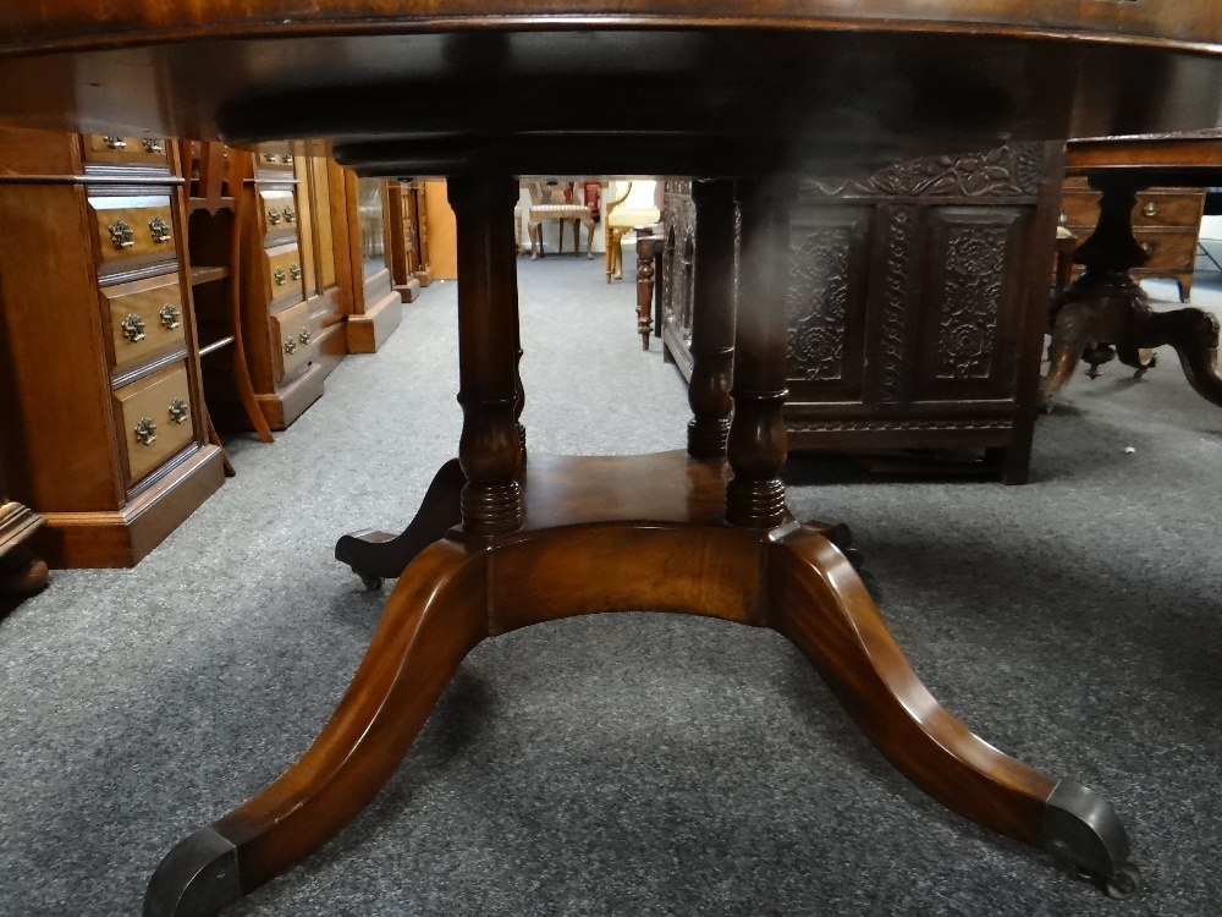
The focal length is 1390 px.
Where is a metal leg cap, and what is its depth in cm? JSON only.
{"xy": [1089, 836], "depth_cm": 121.1}
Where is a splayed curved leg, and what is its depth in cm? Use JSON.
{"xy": [924, 723], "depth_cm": 129.3}
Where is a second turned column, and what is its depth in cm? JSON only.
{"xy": [489, 355], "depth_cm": 137.0}
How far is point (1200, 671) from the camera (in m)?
1.608
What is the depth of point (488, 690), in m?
1.554
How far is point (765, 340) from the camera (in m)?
1.453
